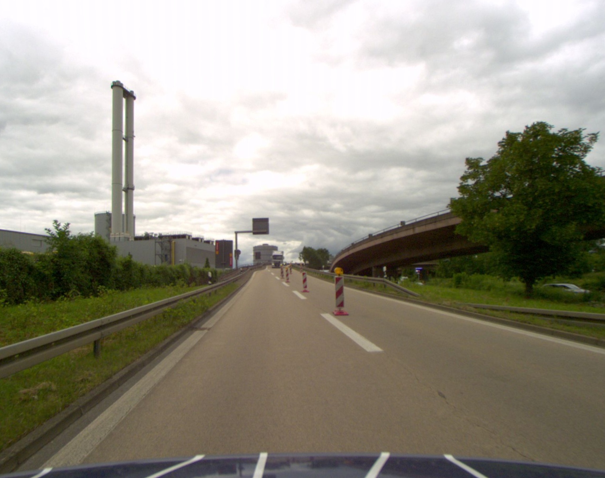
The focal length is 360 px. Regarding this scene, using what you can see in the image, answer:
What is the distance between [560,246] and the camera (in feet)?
50.8

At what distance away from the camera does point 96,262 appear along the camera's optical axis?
17.1 meters

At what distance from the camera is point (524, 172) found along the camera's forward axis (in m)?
15.5

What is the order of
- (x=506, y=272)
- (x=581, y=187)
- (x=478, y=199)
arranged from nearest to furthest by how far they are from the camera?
(x=581, y=187) → (x=506, y=272) → (x=478, y=199)

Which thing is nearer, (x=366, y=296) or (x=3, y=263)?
(x=3, y=263)

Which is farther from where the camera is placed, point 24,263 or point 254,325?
point 24,263

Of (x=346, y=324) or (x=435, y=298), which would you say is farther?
(x=435, y=298)

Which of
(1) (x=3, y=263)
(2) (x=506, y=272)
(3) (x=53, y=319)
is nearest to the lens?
(3) (x=53, y=319)

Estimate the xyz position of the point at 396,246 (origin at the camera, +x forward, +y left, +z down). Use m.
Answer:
(47.18, -11.59, 1.22)

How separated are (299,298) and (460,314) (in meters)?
8.83

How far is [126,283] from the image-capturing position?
2127cm

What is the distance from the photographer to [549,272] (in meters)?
16.0

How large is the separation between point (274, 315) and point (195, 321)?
2959 millimetres

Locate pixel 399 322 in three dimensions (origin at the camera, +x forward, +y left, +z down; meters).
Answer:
(10.63, -2.74, 2.45)

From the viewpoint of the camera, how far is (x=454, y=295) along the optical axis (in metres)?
16.0

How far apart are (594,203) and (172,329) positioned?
15524 millimetres

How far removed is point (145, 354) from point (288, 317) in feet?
20.7

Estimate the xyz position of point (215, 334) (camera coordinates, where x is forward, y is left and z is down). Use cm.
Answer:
(915, 234, 254)

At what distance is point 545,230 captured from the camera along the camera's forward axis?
56.6 ft

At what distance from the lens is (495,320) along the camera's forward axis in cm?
1002

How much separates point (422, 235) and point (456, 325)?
1208 inches

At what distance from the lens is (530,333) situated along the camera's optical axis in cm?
855

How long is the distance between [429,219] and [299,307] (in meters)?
25.0
